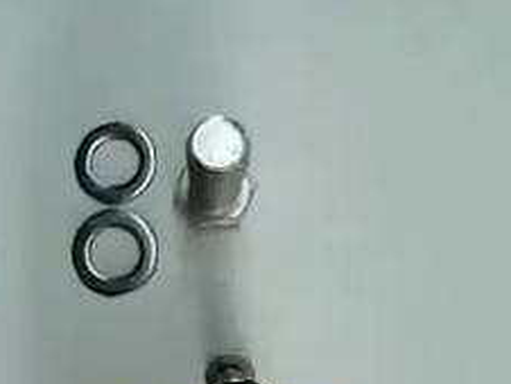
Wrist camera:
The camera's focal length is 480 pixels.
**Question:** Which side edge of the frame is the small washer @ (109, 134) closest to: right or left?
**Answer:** left

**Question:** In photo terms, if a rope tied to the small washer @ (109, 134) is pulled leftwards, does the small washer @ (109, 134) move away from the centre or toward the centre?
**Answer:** away from the centre

